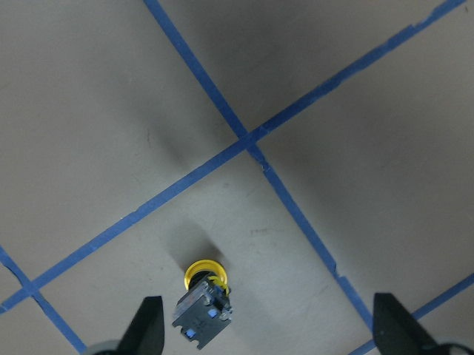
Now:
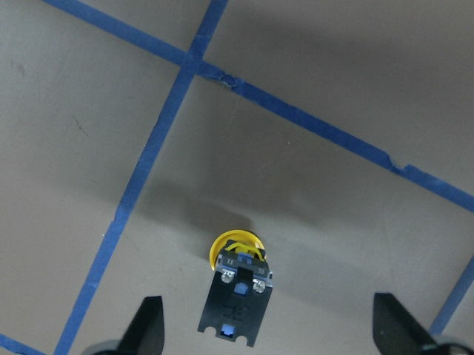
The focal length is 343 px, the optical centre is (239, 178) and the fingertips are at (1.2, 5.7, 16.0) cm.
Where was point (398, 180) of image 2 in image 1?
[333, 282]
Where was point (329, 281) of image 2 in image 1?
[256, 324]
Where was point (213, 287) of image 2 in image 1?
[196, 304]
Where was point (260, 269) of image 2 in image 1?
[226, 304]
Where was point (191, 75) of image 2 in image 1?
[242, 148]
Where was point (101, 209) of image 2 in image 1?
[129, 199]
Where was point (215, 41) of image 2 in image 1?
[270, 137]
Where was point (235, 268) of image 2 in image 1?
[213, 297]
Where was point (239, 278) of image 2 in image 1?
[214, 306]
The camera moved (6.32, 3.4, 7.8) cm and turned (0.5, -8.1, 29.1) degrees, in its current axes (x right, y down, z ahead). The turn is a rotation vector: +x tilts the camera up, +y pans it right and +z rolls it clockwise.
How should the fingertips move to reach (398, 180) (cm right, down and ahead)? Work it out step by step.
Same point in image 1: (333, 282)
Lens distortion: small
Without the rotation = (333, 282) rotated by (-0.5, 8.1, -29.1) degrees = (429, 216)
Parallax in y = 216 - 180 = 36 px
Pixels from centre = 216 - 178 = 38 px
Depth = (focal length × move down - pixels from centre × move ahead) / parallax = (343 × 3.4 - 38 × 7.8) / 36 = (1166.2 - 296.4) / 36 = 869.8 / 36 = 24.2 cm
Right of the camera = (x - centre x) × depth / focal length = (398 - 239) × 24.2 / 343 = 11.2 cm
Down from the camera = (y - centre y) × depth / focal length = (180 - 178) × 24.2 / 343 = 0.1 cm
From the fingertips = (right, down, depth) - fingertips = (11.2, 0.1, 24.2) - (1.2, 5.7, 16.0) = (10.0, -5.6, 8.2) cm
Between the fingers? no
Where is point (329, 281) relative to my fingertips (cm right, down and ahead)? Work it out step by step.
Same point in image 1: (256, 324)
Lens distortion: small
Without the rotation = (256, 324) rotated by (-0.5, 8.1, -29.1) degrees = (376, 292)
Parallax in x = 376 - 329 = 47 px
Pixels from centre = 376 - 239 = 137 px
Depth = (focal length × move right - pixels from centre × move ahead) / parallax = (343 × 6.32 - 137 × 7.8) / 47 = (2167.76 - 1068.6) / 47 = 1099.16 / 47 = 23.4 cm
Right of the camera = (x - centre x) × depth / focal length = (329 - 239) × 23.4 / 343 = 6.1 cm
Down from the camera = (y - centre y) × depth / focal length = (281 - 178) × 23.4 / 343 = 7.0 cm
From the fingertips = (right, down, depth) - fingertips = (6.1, 7.0, 23.4) - (1.2, 5.7, 16.0) = (4.9, 1.3, 7.4) cm
Between the fingers? no
